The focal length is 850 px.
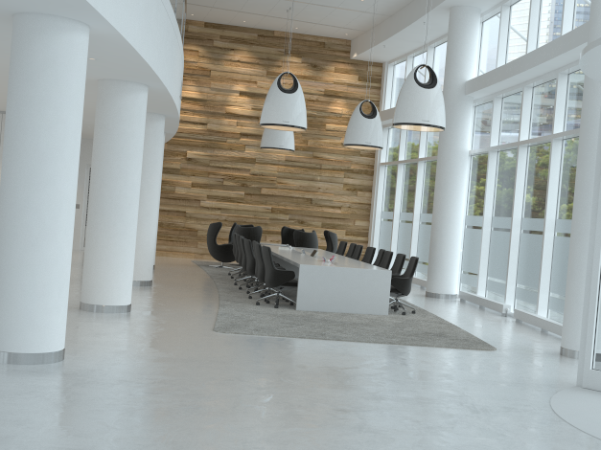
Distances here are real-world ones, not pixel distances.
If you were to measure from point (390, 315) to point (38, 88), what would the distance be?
7.53 m

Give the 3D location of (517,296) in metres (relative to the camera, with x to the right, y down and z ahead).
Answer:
(3.96, 1.31, 15.30)

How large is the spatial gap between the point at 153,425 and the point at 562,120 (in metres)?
10.0

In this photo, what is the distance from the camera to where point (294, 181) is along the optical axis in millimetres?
24717

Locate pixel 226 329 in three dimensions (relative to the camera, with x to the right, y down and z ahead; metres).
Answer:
(-0.92, 1.31, 10.72)

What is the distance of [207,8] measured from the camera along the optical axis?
22.6m

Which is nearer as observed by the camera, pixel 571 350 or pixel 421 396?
pixel 421 396

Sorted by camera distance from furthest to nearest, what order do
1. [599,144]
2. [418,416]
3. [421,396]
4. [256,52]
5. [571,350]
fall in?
[256,52], [571,350], [599,144], [421,396], [418,416]

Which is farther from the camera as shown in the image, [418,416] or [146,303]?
[146,303]

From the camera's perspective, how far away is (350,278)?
13520 millimetres

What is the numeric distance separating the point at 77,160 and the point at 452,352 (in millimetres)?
4981

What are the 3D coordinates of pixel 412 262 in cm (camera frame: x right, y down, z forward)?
(189, 64, 1420)

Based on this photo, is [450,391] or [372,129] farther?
[372,129]

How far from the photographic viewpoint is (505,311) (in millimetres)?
14949

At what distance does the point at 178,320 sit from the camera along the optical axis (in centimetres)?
1136

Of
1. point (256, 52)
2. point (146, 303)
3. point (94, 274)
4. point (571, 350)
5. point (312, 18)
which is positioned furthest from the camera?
point (256, 52)

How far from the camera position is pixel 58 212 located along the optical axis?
25.6 ft

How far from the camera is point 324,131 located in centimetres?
2476

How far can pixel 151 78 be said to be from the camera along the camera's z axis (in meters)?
11.1

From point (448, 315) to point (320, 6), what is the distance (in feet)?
32.4

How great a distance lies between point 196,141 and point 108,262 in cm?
1314

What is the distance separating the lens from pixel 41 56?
303 inches

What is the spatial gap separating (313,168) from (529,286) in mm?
11022
